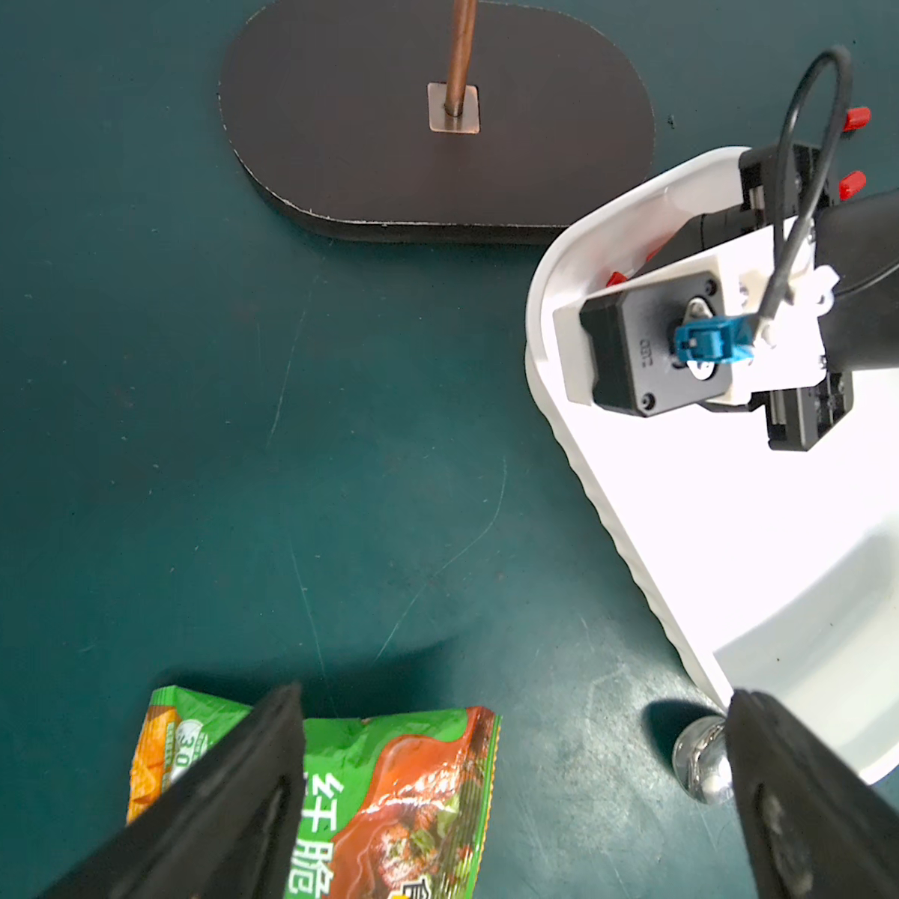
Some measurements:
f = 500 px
Input: how should u move the fingers to reach the snack packet (side, height, depth)
1. right 47mm, up 101mm and forward 52mm 2. right 47mm, down 101mm and forward 52mm 3. left 47mm, down 101mm and forward 52mm 4. left 47mm, up 101mm and forward 52mm
Output: 3.
